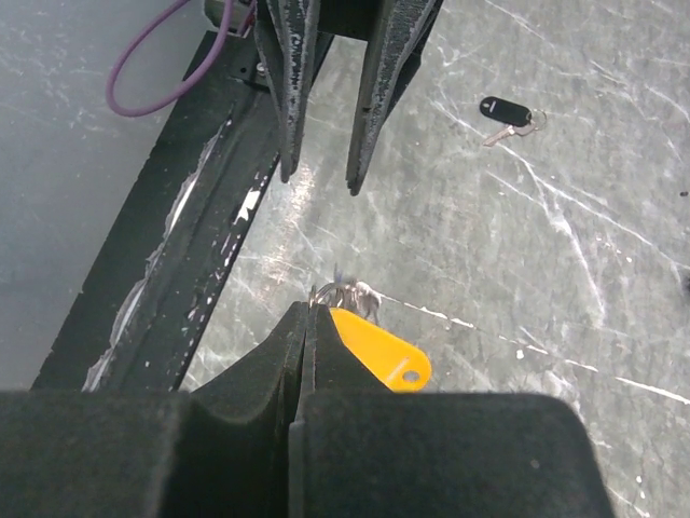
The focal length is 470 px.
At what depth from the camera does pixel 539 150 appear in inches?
17.34

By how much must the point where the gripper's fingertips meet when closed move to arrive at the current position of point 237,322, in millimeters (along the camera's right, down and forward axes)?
(-81, 37, 253)

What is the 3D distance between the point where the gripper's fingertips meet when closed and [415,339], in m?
0.260

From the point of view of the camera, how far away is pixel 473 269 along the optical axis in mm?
410

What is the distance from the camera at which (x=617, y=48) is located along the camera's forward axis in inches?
18.49

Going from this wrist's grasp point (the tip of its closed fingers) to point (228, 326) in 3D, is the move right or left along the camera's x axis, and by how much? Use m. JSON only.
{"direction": "left", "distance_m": 0.090}

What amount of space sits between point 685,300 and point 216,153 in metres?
0.432

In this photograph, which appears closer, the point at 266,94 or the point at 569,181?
the point at 569,181

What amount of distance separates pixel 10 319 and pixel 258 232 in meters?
0.235

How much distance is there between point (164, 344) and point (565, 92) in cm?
44.1

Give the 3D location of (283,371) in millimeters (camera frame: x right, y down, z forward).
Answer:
(-12, 22, 89)

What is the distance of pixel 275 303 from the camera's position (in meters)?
0.406

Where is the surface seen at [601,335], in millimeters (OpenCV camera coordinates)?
(211, 63, 392)

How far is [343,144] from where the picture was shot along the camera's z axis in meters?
0.448

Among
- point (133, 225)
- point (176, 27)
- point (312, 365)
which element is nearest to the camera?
point (312, 365)

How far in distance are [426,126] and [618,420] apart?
0.977ft

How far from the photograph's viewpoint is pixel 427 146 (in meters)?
0.445

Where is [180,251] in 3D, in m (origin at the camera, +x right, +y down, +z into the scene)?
(-0.149, -0.006, 0.417)

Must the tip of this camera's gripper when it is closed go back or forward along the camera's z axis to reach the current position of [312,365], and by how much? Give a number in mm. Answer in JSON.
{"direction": "back", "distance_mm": 56}

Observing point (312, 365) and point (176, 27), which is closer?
point (312, 365)

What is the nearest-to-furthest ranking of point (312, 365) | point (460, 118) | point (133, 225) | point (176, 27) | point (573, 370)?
point (312, 365) → point (573, 370) → point (133, 225) → point (460, 118) → point (176, 27)

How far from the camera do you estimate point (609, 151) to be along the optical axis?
0.439m

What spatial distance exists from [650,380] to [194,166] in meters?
0.433

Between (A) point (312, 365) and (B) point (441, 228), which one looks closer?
(A) point (312, 365)

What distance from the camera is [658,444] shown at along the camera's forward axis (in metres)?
0.368

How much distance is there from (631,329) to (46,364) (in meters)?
0.494

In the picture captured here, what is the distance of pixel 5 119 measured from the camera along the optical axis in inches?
18.21
